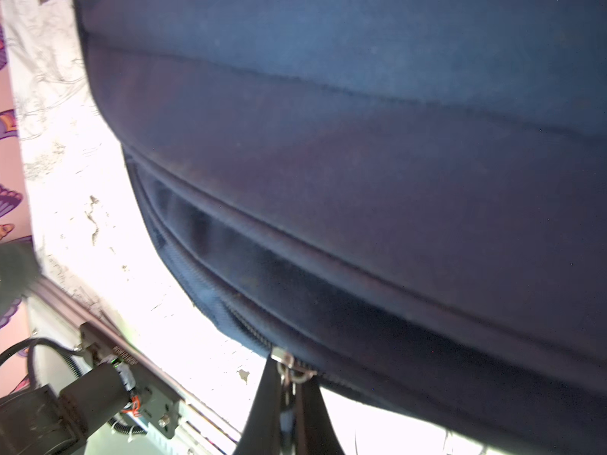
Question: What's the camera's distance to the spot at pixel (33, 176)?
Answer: 351 mm

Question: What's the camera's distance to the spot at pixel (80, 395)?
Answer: 286 mm

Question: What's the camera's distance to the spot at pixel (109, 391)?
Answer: 306 mm

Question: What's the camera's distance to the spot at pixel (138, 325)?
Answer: 317 mm

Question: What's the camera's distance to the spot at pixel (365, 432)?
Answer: 211 mm

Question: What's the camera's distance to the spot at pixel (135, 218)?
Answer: 273 mm

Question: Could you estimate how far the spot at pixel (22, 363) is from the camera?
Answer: 501 mm

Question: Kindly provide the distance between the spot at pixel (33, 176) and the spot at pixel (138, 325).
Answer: 271 mm

